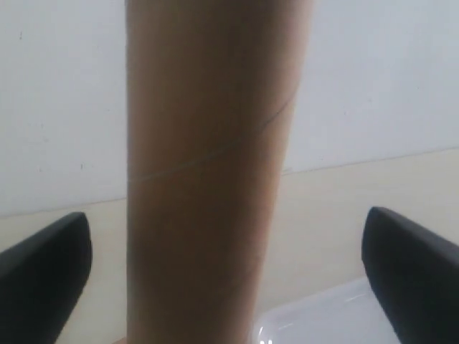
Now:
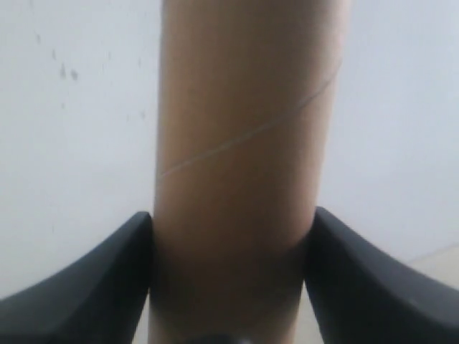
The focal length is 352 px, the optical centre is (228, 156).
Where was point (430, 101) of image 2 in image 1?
out of view
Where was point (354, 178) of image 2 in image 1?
[368, 45]
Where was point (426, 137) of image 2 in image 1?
[452, 13]
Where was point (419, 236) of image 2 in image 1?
[417, 128]
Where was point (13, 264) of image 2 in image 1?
out of view
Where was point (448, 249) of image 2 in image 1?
[441, 147]
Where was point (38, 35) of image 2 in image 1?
out of view
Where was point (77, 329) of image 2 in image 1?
on the gripper
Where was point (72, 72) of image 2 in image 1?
out of view
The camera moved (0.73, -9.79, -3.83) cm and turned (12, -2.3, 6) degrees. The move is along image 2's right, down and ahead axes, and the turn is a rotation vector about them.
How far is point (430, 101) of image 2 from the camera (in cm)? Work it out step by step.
Match in image 1: out of view, so can't triangulate
Depth ≈ 54.3 cm
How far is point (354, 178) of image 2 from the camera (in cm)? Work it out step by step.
Match in image 1: (368, 45)
Lens distortion: small
Corrected for the turn = (368, 45) rotated by (-12, 2.3, -6) degrees = (369, 107)
Parallax in y = 107 − 178 = -71 px
Pixels from centre = 107 − 156 = -49 px
Depth = (focal length × move down − pixels from centre × move ahead) ÷ parallax = (352 × (-9.79) − (-49) × (-3.83)) ÷ (-71) = (-3446.08 − 187.67) ÷ (-71) = -3633.75 ÷ (-71) = 51.2 cm
